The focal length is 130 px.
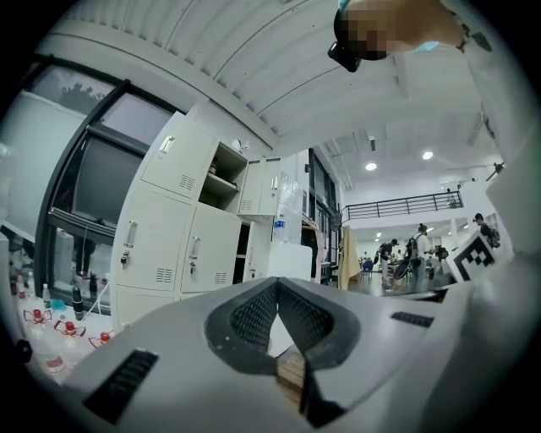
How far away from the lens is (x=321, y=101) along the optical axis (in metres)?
1.163

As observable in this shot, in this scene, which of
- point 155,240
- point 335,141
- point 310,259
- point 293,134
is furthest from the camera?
point 335,141

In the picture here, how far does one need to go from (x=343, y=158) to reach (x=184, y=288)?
6.151m

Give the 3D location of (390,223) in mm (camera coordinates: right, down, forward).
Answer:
(5320, 338, 4522)

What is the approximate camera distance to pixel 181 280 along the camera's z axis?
0.480m

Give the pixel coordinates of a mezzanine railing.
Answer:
[406,205]

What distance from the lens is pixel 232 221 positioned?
0.739m

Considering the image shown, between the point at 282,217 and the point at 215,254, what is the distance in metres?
0.590

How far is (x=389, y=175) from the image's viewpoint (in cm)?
481.7

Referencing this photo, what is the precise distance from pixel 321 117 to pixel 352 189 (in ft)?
18.810

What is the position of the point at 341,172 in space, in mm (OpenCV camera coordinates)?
(3311, -2063, 5488)

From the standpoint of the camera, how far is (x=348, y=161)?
488.7 centimetres

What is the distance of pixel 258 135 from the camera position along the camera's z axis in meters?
1.616

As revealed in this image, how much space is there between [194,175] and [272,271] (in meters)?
0.801

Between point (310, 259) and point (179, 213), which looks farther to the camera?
point (310, 259)

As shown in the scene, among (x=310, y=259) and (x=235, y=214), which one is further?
(x=310, y=259)

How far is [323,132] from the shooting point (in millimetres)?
1360

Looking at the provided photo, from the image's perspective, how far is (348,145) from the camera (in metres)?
4.098
